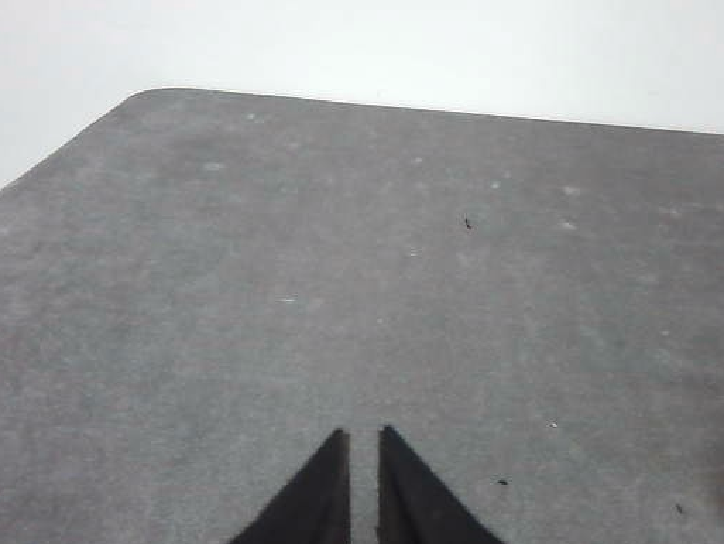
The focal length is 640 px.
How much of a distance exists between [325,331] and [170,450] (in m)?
0.111

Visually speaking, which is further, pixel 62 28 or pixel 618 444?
pixel 62 28

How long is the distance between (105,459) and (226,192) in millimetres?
275

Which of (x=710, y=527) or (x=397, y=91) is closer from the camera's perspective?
(x=710, y=527)

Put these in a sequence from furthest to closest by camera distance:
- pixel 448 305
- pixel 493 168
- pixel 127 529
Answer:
pixel 493 168, pixel 448 305, pixel 127 529

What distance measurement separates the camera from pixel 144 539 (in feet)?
0.781

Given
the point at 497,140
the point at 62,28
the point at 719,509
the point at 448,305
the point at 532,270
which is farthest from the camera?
the point at 62,28

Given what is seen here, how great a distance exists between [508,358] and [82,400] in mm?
215

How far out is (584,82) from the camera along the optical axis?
2.301ft

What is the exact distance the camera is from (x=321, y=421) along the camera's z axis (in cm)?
29.5

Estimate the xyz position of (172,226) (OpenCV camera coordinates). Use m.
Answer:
(-0.132, -0.032, 0.451)

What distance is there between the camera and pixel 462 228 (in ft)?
1.567

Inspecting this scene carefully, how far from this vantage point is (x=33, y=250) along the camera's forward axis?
411 mm

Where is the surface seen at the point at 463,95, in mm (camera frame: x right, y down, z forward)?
(112, -195, 715)

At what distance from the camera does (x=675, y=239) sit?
1.589 feet

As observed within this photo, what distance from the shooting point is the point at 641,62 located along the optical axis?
2.251ft

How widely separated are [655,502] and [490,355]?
0.357 ft

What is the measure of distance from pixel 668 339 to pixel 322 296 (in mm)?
203

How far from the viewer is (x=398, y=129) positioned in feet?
2.170

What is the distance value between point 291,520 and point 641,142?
68.2cm

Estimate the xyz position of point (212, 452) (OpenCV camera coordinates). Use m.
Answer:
(-0.065, 0.078, 0.276)

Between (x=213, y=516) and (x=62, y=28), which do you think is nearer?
(x=213, y=516)

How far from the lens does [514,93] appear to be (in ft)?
2.333
